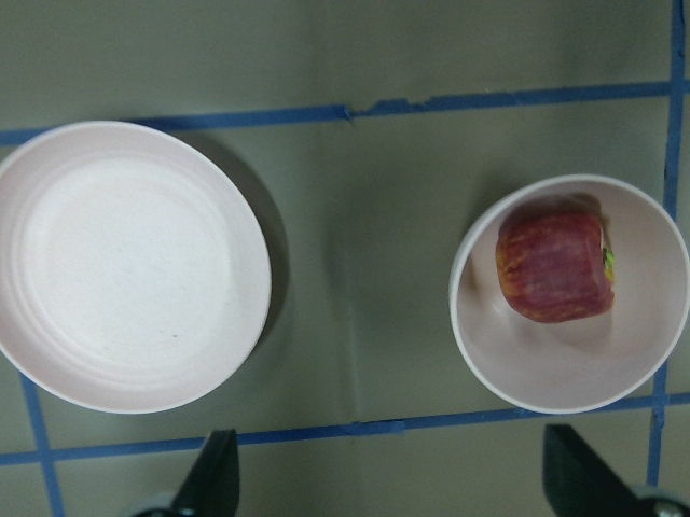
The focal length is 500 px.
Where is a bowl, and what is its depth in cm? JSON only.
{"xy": [568, 366], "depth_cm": 35.3}
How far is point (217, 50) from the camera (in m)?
0.331
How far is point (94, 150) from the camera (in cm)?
32.8
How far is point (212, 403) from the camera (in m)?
0.381
